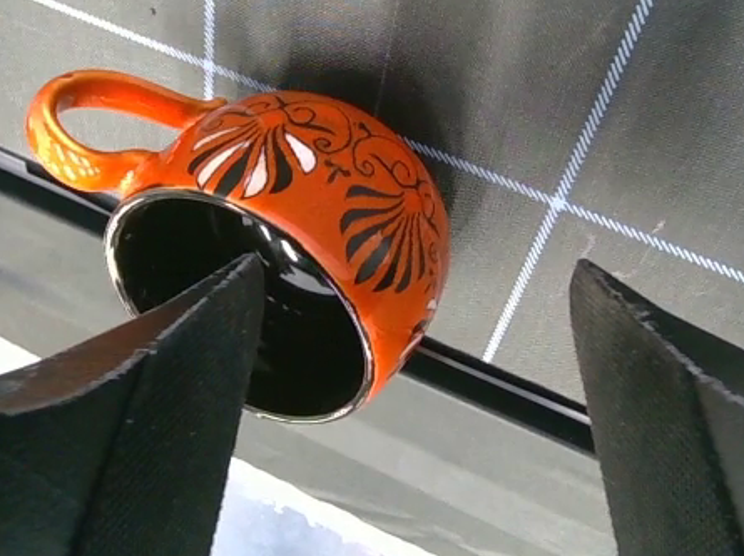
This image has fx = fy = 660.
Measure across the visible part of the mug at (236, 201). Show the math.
True span ≈ 10.4 cm
Endpoints: (74, 71), (414, 344)
Apparent span = √((414 − 74)² + (344 − 71)²) = 436 px
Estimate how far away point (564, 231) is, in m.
0.180
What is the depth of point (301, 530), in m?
0.323
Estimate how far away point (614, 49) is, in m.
0.148
